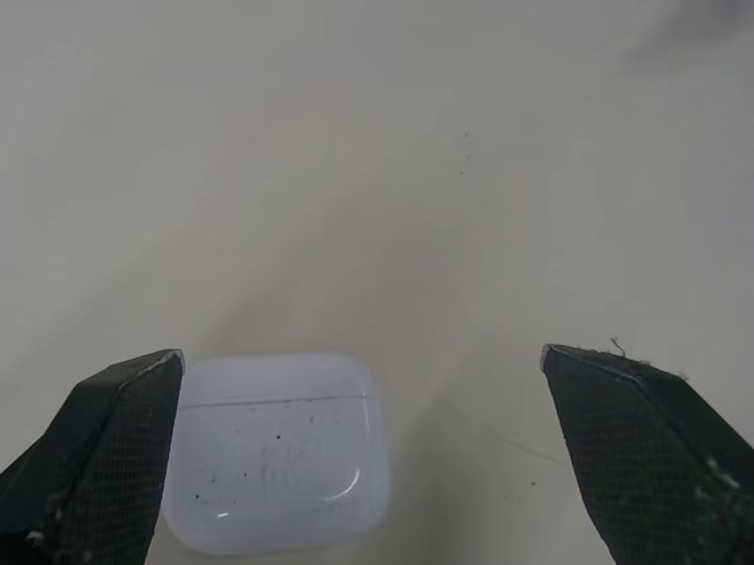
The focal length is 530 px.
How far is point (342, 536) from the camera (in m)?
0.116
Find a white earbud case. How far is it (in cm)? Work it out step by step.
Pixel: (278, 450)
Edges: (267, 358), (280, 551)
Size in the image = sqrt((280 - 267)^2 + (551 - 358)^2) = 193 px
Real size: about 4.6 cm
Depth = focal length * real size / size in the image = 530 * 4.6 / 193 = 12.6 cm
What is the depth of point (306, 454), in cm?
12.2
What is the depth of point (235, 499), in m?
0.113
